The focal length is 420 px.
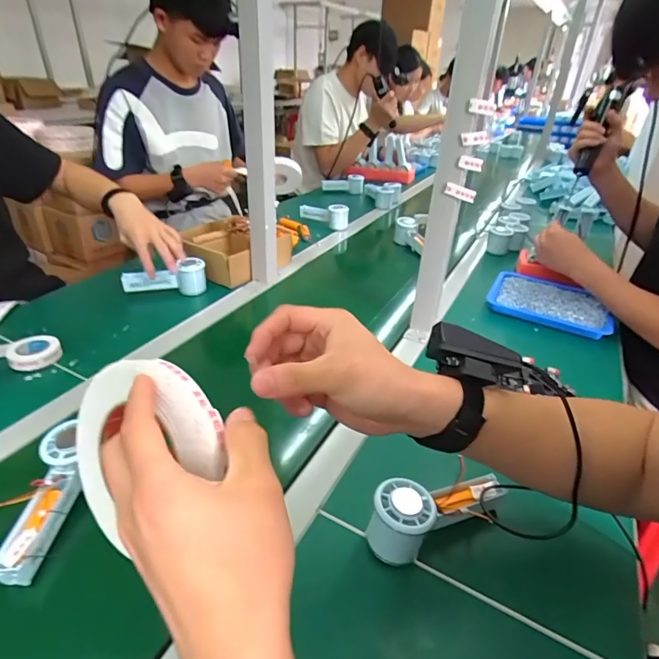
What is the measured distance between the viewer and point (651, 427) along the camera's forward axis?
347 millimetres

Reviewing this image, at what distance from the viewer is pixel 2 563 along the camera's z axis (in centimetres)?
36.3

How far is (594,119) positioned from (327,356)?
953 millimetres

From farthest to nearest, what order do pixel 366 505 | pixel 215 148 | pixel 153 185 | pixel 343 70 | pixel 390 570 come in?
pixel 343 70 > pixel 215 148 > pixel 153 185 > pixel 366 505 > pixel 390 570

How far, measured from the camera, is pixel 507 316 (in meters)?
0.81

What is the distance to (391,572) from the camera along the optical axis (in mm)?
395

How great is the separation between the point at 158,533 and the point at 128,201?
0.71 metres

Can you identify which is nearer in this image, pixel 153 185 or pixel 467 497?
pixel 467 497

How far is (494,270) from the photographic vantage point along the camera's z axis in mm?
1057

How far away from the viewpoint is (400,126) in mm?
2182

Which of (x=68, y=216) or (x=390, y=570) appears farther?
(x=68, y=216)

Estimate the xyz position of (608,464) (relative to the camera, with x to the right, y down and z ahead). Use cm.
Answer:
(22.7, 10.9, 34.1)

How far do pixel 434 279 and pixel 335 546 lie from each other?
462 millimetres

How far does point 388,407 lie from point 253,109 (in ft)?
3.49

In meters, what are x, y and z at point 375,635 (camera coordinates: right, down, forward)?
(0.040, 0.262, 0.359)

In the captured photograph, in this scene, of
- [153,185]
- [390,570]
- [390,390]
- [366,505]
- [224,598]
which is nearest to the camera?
[224,598]

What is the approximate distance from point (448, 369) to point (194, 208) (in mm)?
1147

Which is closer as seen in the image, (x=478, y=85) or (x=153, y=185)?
(x=478, y=85)

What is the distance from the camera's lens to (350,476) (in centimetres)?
47.2

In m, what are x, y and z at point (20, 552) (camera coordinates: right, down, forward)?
(-0.273, 0.197, 0.371)

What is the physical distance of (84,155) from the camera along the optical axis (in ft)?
4.27

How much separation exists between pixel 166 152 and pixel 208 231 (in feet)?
1.30

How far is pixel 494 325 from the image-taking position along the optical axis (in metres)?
0.79
